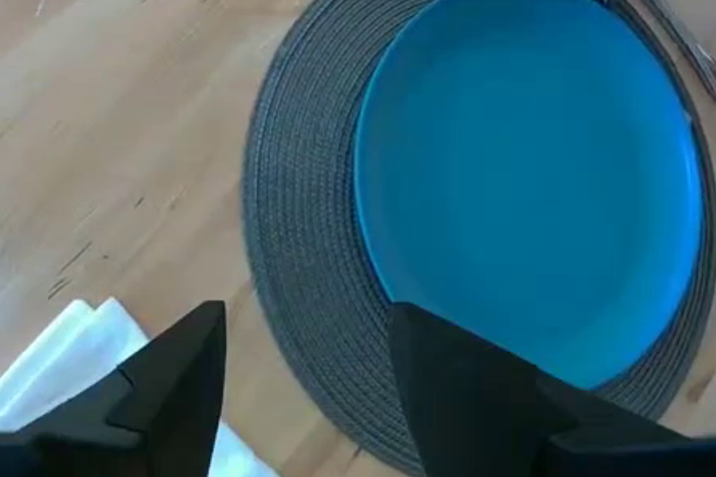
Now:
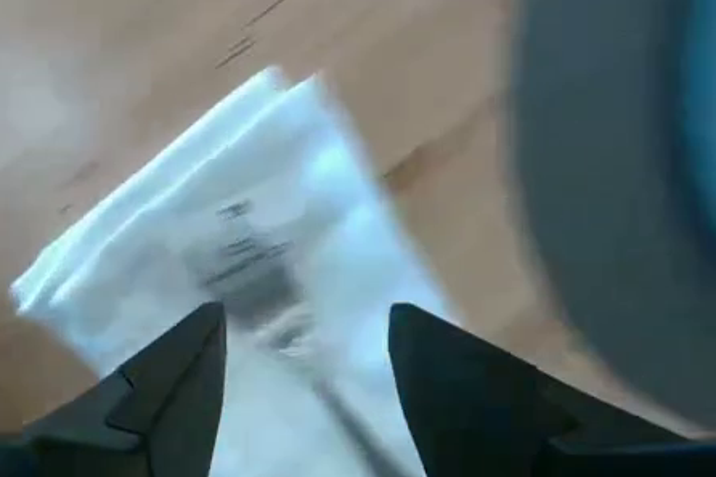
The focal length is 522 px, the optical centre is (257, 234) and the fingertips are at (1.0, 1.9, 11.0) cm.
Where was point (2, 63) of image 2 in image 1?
out of view
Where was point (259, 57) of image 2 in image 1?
[74, 289]
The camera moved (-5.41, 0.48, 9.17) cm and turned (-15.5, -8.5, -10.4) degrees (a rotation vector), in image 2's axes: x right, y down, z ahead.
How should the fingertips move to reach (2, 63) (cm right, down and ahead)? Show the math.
In image 1: out of view, so can't triangulate
Depth by eye ≈ 18.3 cm
Right of the camera ≈ -9.1 cm
Down from the camera ≈ -6.1 cm
Offset = (right, down, depth) - fingertips = (-9.1, -6.1, 18.3) - (1.0, 1.9, 11.0) = (-10.1, -8.0, 7.3) cm
Would the fingertips close on that exact spot? no
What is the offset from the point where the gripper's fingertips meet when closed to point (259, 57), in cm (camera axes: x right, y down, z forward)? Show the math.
In image 1: (74, 289)
Lens distortion: small
With the camera's turn undone = (74, 289) rotated by (15.5, 8.5, 10.4) degrees = (161, 121)
Parallax in x = 161 - 259 = -98 px
Pixels from centre = 161 - 257 = -96 px
Depth = (focal length * move right - pixels from centre * move ahead) / parallax = (522 * (-5.41) - (-96) * 9.17) / (-98) = (-2824.02 - (-880.32)) / (-98) = -1943.7 / (-98) = 19.8 cm
Right of the camera = (x - centre x) * depth / focal length = (259 - 257) * 19.8 / 522 = 0.1 cm
Down from the camera = (y - centre y) * depth / focal length = (57 - 234) * 19.8 / 522 = -6.7 cm
Offset = (right, down, depth) - fingertips = (0.1, -6.7, 19.8) - (1.0, 1.9, 11.0) = (-0.9, -8.6, 8.8) cm
Would the fingertips close on that exact spot? no
